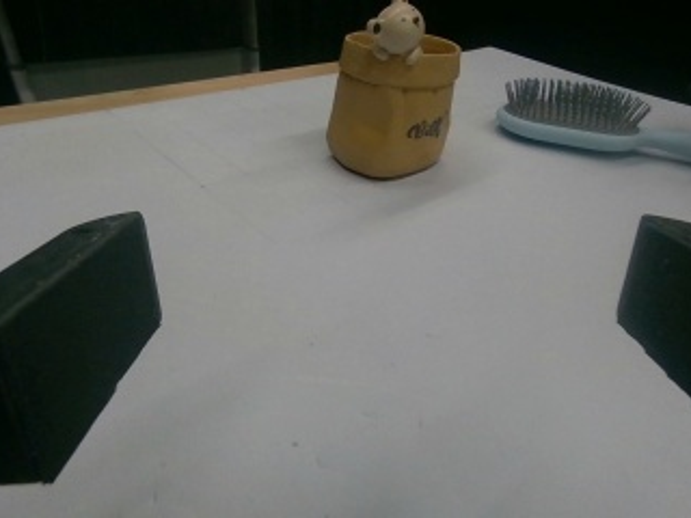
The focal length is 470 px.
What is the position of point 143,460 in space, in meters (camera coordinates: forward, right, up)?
(0.145, -0.061, -0.062)

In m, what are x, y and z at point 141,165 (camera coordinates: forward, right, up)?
(0.302, -0.129, 0.059)

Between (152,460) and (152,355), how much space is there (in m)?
0.044

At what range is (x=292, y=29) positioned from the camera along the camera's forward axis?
2.201 metres

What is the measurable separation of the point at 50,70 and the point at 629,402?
1.721 m

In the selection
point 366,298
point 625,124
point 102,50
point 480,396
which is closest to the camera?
point 480,396

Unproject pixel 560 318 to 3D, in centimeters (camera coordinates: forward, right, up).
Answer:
(20.9, 9.8, -2.7)

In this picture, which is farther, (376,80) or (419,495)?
(376,80)

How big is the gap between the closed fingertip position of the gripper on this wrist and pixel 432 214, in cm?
17.5

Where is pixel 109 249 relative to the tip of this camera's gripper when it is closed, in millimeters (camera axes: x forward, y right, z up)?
(-31, -47, -3)

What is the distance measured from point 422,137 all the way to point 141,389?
0.713 feet

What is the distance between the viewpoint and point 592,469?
5.92 inches

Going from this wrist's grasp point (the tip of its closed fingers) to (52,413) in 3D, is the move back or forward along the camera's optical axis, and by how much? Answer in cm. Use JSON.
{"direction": "back", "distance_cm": 4.4}

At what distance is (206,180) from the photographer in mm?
291

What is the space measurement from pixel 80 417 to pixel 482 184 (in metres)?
0.286

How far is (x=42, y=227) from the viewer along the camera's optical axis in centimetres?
23.8

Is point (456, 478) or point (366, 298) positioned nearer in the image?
point (456, 478)

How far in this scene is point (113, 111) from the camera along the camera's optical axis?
14.69 inches

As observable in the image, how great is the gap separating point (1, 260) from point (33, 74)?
152.2 cm

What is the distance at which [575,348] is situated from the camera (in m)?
0.194

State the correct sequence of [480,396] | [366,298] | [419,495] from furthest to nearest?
[366,298], [480,396], [419,495]

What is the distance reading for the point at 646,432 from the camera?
16.3 centimetres

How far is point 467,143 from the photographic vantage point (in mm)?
369

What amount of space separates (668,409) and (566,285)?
0.241 feet

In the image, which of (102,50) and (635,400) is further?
(102,50)

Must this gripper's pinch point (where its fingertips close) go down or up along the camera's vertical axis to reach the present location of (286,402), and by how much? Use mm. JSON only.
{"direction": "down", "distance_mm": 55}

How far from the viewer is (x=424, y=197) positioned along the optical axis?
0.292 meters
